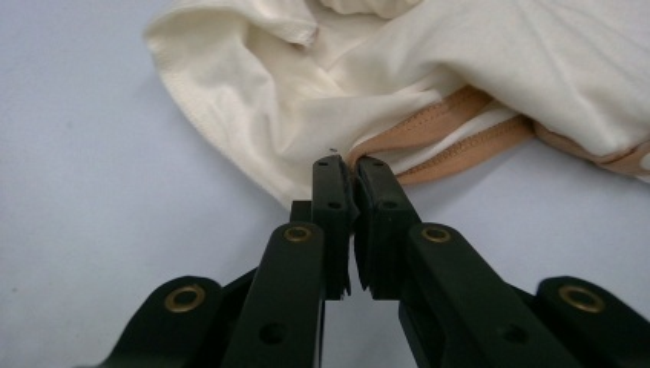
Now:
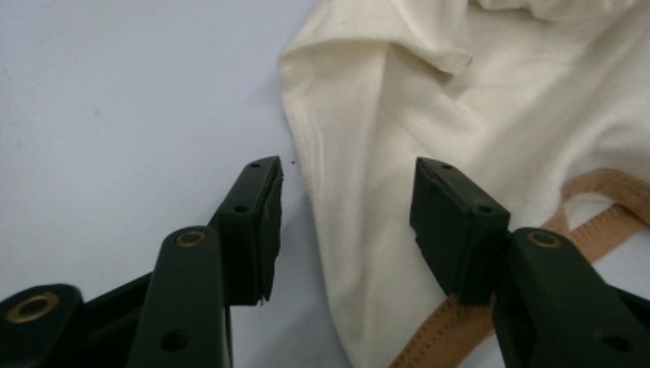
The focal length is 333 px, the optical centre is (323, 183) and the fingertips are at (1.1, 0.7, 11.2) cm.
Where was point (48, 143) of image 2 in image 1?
[23, 155]
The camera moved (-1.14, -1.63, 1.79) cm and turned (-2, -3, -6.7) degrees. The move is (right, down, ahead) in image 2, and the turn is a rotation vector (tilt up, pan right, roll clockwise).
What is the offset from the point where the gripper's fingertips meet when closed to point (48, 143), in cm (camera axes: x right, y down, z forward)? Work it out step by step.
Match in image 1: (23, 155)
Lens distortion: small
Without the rotation = (23, 155) rotated by (2, 3, 6.7) degrees = (57, 112)
Shift in y = 112 - 143 = -31 px
Pixels from centre = 112 - 183 = -71 px
Depth = (focal length · move down - pixels from centre · move ahead) / shift = (333 · (-1.63) - (-71) · 1.79) / (-31) = (-542.79 - (-127.09)) / (-31) = -415.7 / (-31) = 13.4 cm
Right of the camera = (x - centre x) · depth / focal length = (48 - 323) · 13.4 / 333 = -11.1 cm
Down from the camera = (y - centre y) · depth / focal length = (143 - 183) · 13.4 / 333 = -1.6 cm
From the fingertips = (right, down, depth) - fingertips = (-11.1, -1.6, 13.4) - (1.1, 0.7, 11.2) = (-12.2, -2.3, 2.2) cm
Would the fingertips close on that exact spot? no
